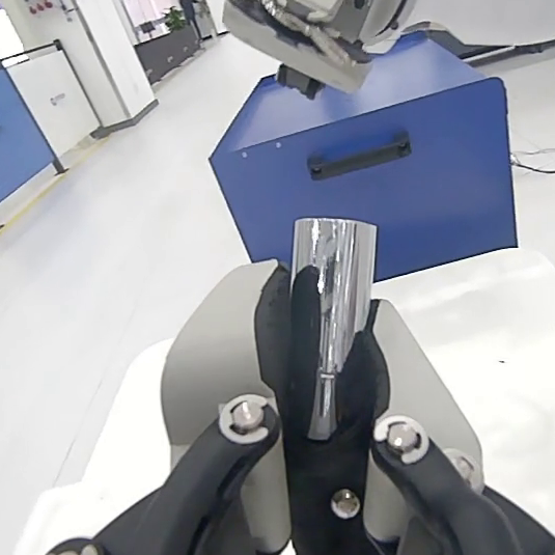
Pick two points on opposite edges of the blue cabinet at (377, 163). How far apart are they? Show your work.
Actual size ~ 39.9 cm
Edges: (227, 204), (507, 129)
Apparent size = sqrt((507 - 227)**2 + (204 - 129)**2) = 290 px
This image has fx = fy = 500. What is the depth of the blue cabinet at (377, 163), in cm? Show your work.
Distance = focal length * actual size / apparent size = 500 * 39.9 / 290 = 68.8 cm
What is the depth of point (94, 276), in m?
2.613
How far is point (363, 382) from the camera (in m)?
0.115
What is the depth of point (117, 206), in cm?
349.5
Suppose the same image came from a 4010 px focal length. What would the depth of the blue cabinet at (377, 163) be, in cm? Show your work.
Distance = focal length * actual size / apparent size = 4010 * 39.9 / 290 = 551.7 cm
